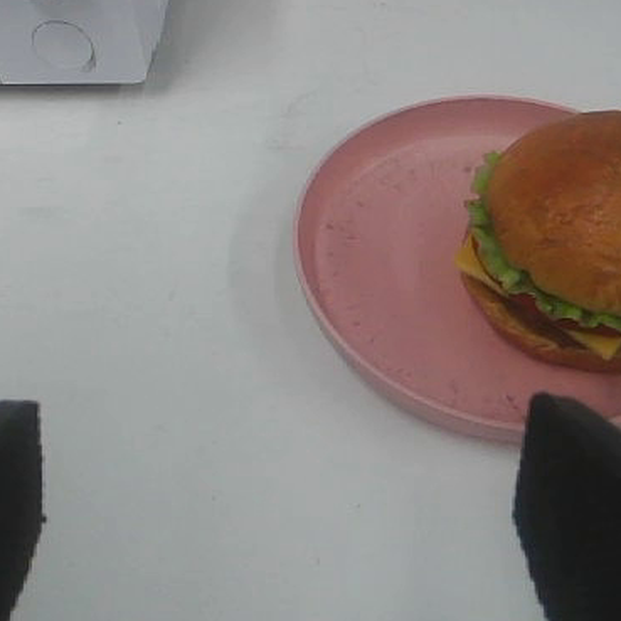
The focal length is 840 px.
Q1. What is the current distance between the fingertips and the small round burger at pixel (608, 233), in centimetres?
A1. Approx. 24.9 centimeters.

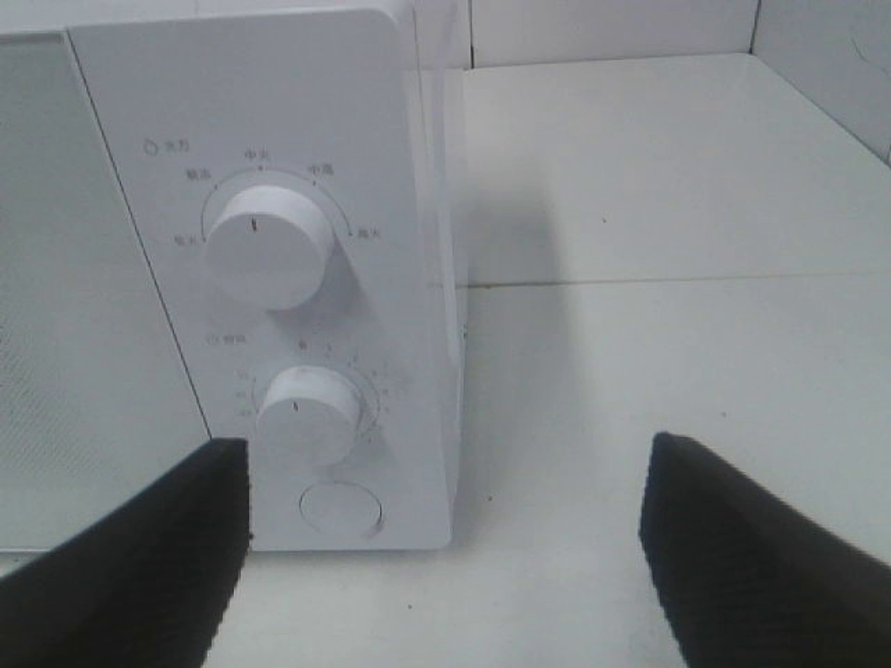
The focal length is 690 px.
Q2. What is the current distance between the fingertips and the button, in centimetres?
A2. Approx. 19.5 centimeters.

